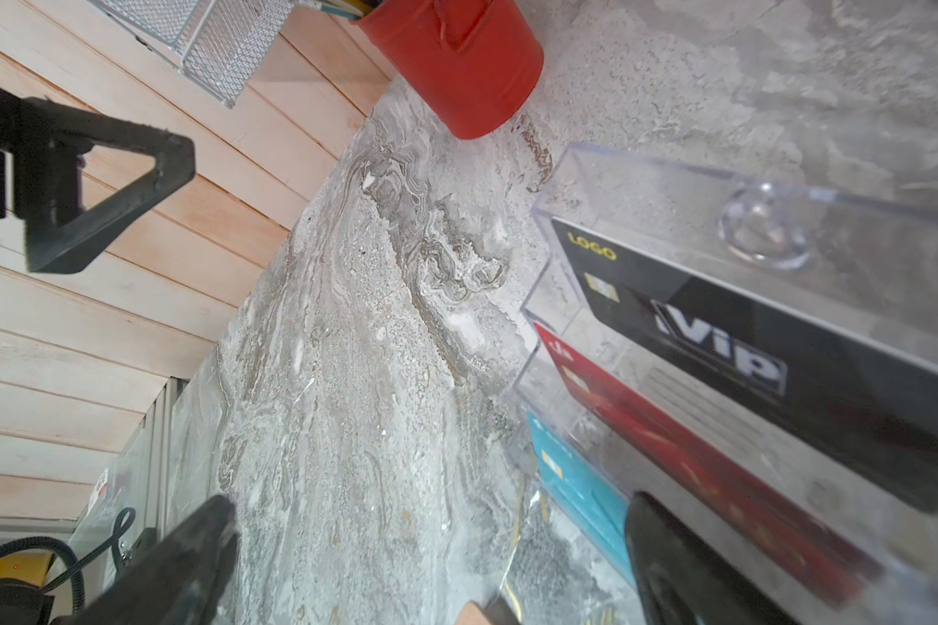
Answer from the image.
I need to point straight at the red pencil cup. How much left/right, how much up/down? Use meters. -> right by 0.008 metres; up by 0.114 metres
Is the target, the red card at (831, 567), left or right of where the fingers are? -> right
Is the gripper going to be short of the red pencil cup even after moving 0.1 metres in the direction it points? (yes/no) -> yes
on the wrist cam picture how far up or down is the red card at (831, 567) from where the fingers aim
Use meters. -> down by 0.034 metres
